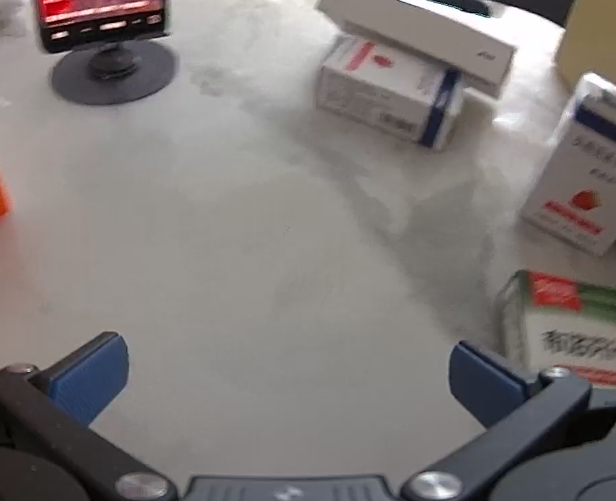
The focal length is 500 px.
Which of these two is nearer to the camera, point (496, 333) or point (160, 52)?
point (496, 333)

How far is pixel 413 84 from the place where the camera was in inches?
11.24

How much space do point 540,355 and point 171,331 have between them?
0.147 metres

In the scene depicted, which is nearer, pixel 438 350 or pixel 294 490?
pixel 294 490

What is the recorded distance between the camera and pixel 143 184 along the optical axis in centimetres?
23.7

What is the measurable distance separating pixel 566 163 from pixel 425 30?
0.134m

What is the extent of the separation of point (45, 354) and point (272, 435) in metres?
0.091

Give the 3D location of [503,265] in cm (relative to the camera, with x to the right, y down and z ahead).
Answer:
(9.9, 0.8, 24.2)

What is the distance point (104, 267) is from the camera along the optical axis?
20.3cm

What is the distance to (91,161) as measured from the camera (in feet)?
0.793

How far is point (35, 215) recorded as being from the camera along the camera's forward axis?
0.213 m

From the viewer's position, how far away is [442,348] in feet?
0.675

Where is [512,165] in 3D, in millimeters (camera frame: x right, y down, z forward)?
(130, -53, 299)

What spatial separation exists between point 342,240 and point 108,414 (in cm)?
13.0

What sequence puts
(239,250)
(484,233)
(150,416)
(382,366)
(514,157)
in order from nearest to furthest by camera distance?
(150,416), (382,366), (239,250), (484,233), (514,157)

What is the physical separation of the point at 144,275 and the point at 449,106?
194 mm

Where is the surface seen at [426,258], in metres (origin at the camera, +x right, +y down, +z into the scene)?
(0.057, 0.004, 0.237)

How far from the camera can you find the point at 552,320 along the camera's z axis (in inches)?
7.69

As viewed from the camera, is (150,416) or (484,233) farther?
(484,233)

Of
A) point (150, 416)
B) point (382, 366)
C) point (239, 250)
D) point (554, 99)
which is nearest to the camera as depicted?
point (150, 416)

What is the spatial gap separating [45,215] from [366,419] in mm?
169

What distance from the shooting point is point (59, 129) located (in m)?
0.254

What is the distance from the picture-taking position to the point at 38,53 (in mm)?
302
